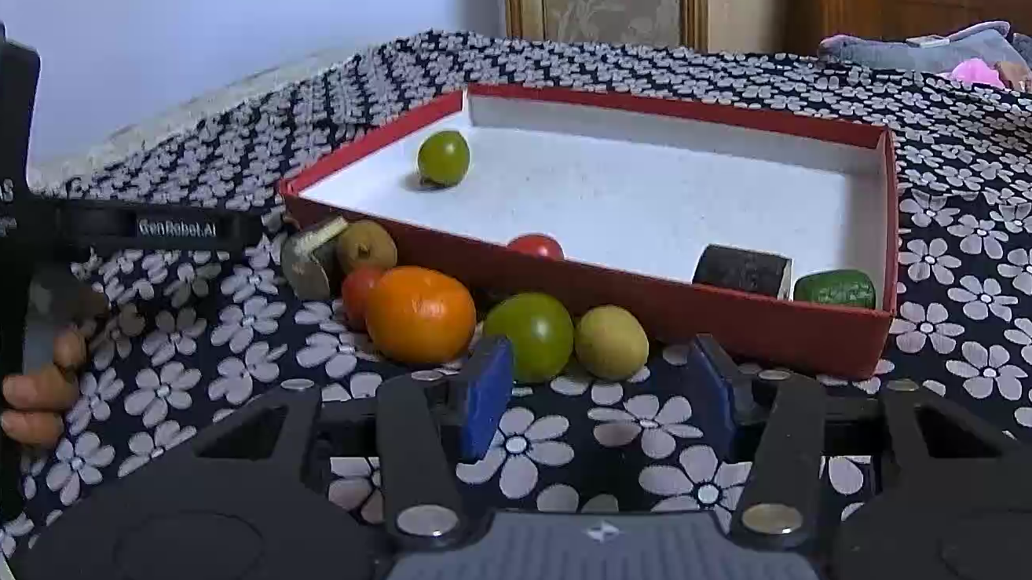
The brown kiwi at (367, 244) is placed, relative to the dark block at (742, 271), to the left in this shot.
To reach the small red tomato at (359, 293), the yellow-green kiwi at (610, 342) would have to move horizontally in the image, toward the left.
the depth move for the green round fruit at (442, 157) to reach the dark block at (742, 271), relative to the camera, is closer
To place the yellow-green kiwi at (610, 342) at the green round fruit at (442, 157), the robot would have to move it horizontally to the left in the image.
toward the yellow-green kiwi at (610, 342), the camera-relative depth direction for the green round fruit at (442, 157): closer
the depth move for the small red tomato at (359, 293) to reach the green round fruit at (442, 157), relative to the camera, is farther
